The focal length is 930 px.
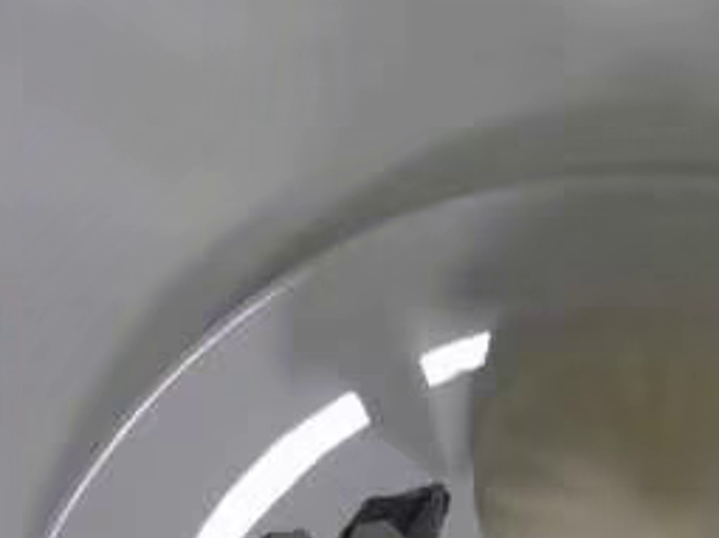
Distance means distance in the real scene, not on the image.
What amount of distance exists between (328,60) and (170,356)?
3.49 inches

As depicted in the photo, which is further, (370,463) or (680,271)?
(370,463)

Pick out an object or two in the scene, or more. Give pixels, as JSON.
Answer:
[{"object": "bun", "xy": [635, 457]}]

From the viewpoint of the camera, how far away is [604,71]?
0.238m

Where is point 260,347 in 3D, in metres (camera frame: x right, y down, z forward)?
(-0.023, 0.019, 0.235)

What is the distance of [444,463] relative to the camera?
241mm

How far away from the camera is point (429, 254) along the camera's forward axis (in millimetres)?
225

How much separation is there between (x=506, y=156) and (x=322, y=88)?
0.170 feet

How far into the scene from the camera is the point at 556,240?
22.0 cm

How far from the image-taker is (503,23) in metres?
0.244

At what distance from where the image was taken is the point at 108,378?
0.264 meters

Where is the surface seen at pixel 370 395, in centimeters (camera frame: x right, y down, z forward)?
(0.4, 3.2, 23.8)

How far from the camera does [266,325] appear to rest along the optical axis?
23.3cm

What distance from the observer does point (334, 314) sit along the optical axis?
0.232 meters

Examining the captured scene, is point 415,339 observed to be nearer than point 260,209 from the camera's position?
Yes

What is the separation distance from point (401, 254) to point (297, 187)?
1.69 inches

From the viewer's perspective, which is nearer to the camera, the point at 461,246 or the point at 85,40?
the point at 461,246
